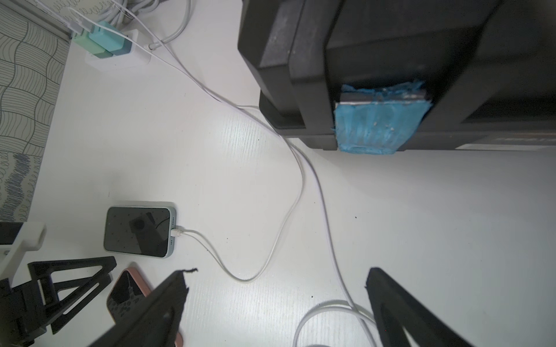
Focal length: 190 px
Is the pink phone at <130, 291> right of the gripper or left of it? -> Left, no doubt.
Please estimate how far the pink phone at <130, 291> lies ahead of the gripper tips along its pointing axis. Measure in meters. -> Around 0.134m to go.
